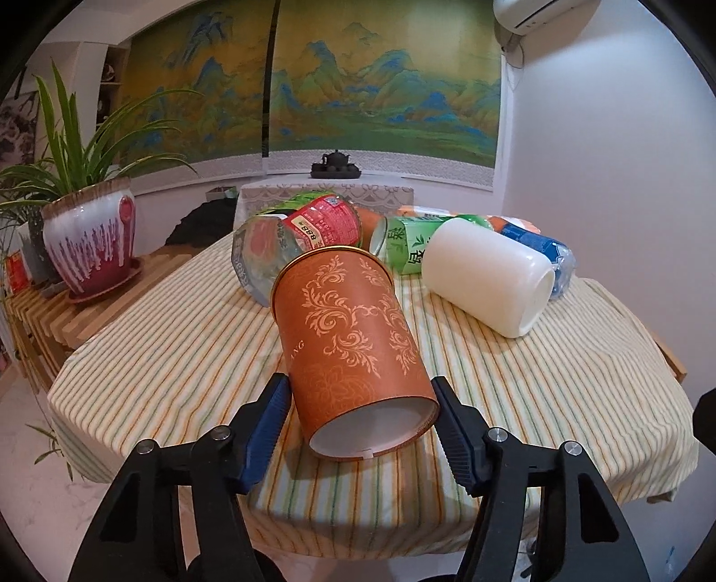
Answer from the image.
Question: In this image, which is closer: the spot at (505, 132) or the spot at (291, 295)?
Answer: spot at (291, 295)

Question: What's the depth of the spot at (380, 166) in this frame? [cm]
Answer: 156.2

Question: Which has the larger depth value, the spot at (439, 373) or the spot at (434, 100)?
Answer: spot at (434, 100)

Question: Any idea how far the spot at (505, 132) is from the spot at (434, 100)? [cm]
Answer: 50.5

